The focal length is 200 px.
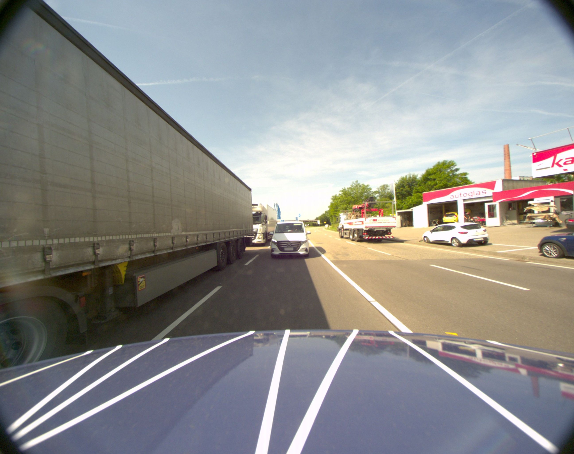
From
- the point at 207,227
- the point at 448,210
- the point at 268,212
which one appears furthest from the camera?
the point at 448,210

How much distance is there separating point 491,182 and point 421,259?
20.5 meters

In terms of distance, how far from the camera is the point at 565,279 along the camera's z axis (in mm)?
5562

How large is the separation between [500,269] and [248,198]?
11464 millimetres

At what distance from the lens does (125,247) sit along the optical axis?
10.1 ft

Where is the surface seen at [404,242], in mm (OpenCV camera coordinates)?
(9584, 1072, 16642)

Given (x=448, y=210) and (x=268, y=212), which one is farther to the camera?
(x=448, y=210)

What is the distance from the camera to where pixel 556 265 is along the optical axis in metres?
6.91

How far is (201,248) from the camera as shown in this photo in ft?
18.3

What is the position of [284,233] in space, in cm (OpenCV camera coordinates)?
(-18, 27, 1145)

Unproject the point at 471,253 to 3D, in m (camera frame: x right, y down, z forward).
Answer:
(9.26, 1.20, 10.19)

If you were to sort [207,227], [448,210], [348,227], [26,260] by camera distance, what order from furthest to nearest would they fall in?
1. [448,210]
2. [348,227]
3. [207,227]
4. [26,260]

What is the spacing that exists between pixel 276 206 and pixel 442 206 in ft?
154

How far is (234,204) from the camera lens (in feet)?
29.8

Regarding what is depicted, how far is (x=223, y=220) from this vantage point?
24.7 ft

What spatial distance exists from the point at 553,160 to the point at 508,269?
10591 mm

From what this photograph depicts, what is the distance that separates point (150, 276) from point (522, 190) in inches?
1110

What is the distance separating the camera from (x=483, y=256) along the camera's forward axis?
948cm

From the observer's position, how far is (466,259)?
9032 mm

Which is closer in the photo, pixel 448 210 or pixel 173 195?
pixel 173 195

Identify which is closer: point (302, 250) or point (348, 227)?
point (302, 250)

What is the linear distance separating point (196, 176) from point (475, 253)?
12855 mm

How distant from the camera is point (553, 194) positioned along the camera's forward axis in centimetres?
1668
